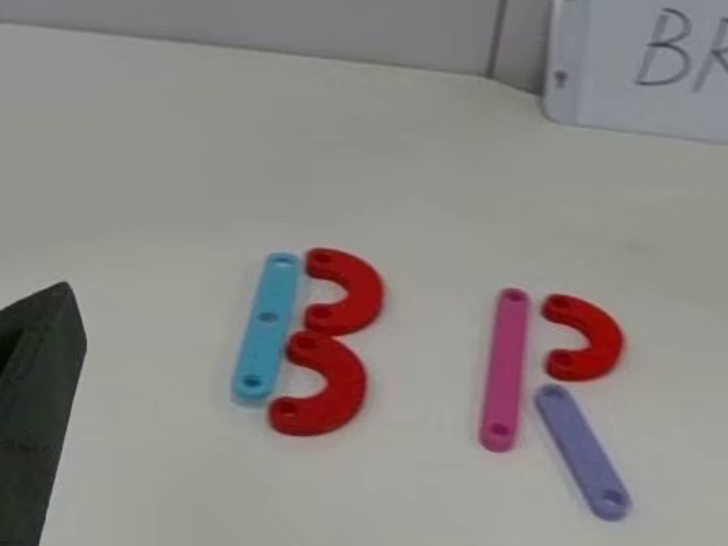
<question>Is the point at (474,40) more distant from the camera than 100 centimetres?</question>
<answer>no</answer>
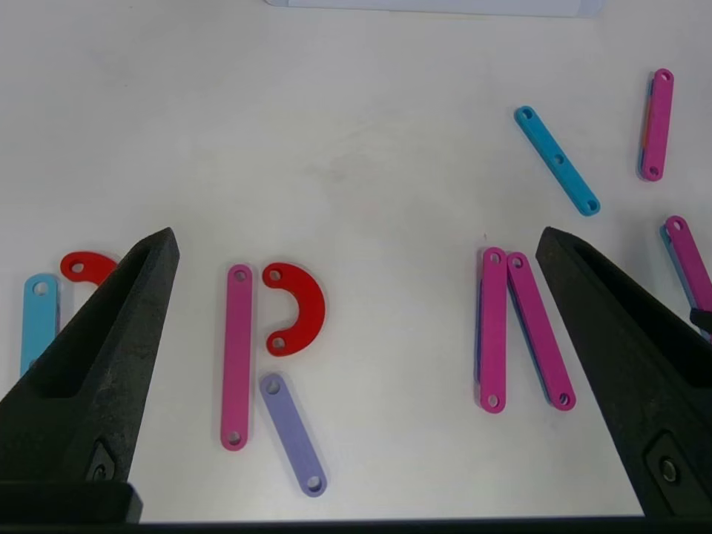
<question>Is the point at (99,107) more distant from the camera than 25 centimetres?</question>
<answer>yes</answer>
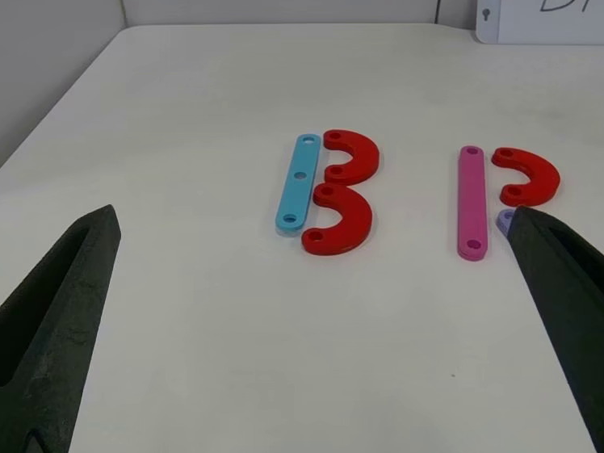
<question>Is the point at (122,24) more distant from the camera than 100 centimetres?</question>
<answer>no</answer>
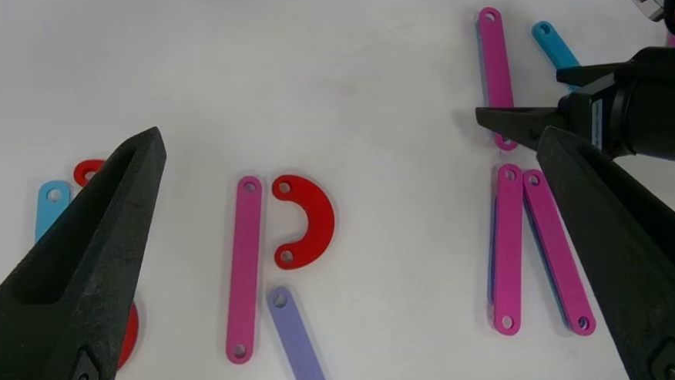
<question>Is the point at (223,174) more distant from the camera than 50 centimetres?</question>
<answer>no</answer>
